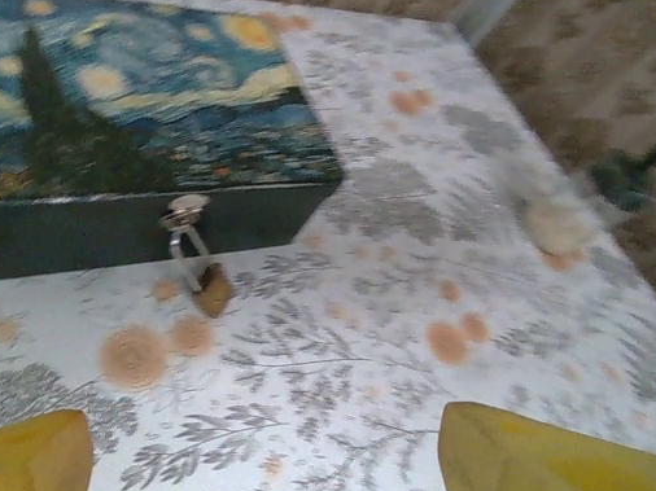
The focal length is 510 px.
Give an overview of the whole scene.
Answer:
A dark box with a swirling night-sky painting on its lid sits on a pale, patterned tabletop, with a padlock hanging from its front clasp. A blurry whitish object with a dark green part is near the right edge, and two yellow gripper fingers show at the bottom. A brownish patterned surface is visible beyond the table.
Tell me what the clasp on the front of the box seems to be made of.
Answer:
Silvery metal
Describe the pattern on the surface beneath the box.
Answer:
Grey leafy sprigs and orange circles
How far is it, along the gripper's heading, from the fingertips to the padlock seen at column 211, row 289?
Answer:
225 millimetres.
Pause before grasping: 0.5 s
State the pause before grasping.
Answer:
0.5 s
